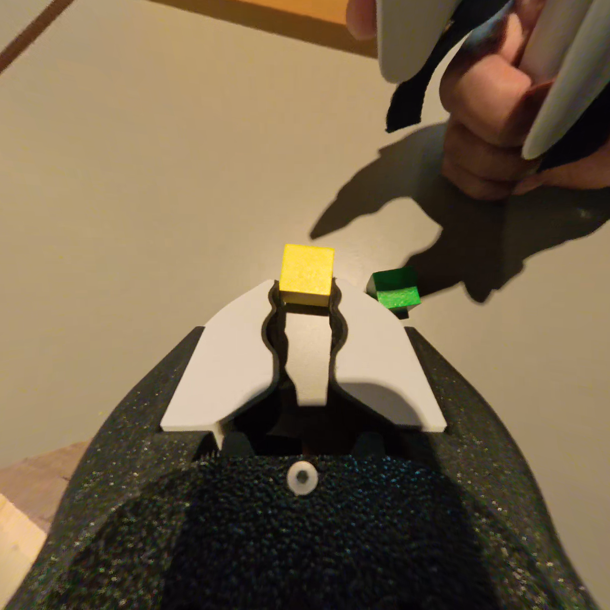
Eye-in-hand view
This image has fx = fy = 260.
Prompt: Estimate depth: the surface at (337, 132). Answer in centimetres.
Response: 17.6 cm

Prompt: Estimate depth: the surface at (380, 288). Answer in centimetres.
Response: 12.7 cm

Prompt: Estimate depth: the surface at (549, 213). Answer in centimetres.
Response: 15.1 cm

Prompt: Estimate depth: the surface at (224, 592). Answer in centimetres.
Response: 3.7 cm

